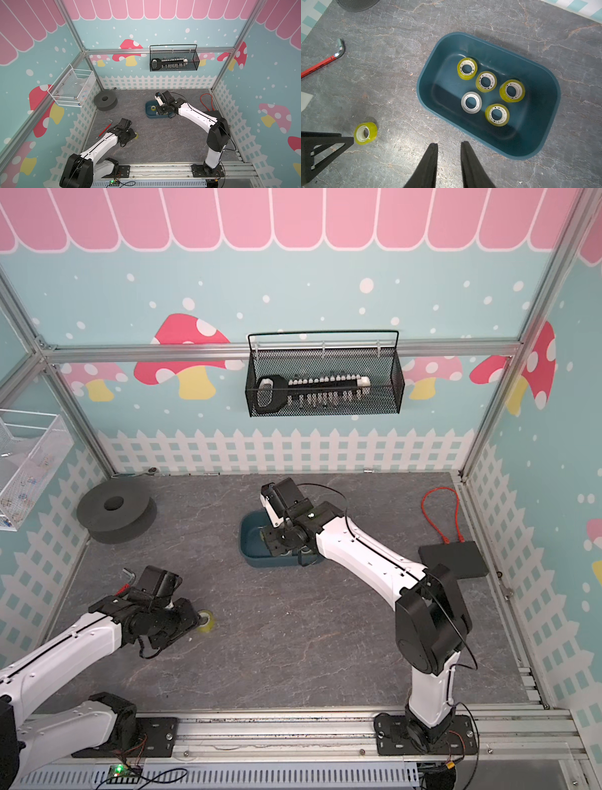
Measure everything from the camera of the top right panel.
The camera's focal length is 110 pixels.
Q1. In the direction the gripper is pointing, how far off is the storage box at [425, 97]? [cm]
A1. Estimated 13.7 cm.

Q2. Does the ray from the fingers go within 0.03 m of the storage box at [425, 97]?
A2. No

